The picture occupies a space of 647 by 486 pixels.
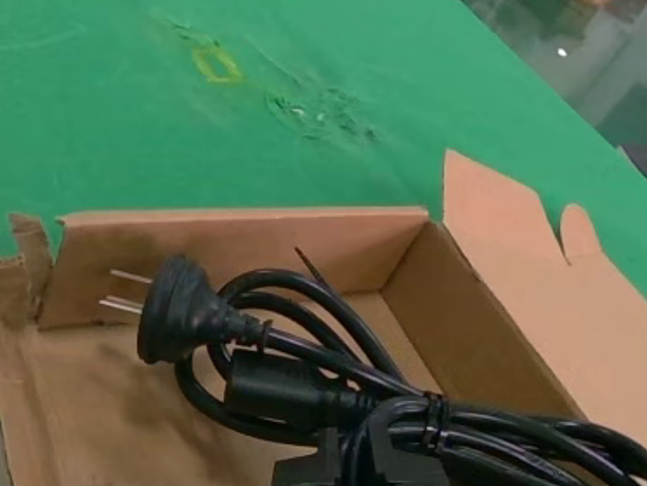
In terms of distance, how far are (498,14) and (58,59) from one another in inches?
148.05

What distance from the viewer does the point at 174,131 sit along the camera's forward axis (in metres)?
0.373

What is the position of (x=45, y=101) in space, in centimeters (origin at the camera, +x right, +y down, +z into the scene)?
(-14.3, -7.3, 34.2)

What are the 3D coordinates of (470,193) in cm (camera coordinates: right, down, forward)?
(7.8, -2.6, 36.1)

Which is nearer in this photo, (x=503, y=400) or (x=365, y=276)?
(x=503, y=400)

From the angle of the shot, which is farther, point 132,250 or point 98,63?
point 98,63

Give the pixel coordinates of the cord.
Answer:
[321, 372]

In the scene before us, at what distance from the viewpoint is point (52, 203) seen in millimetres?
297

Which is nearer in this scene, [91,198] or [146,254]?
[146,254]

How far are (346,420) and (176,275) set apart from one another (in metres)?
0.068

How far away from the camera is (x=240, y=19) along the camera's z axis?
50.5cm

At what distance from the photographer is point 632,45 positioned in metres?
4.495

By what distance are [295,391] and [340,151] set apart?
0.837 feet

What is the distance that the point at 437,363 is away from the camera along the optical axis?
0.325m

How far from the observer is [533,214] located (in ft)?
1.411

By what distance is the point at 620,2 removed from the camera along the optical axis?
5.324 metres

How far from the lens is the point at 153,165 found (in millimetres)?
345
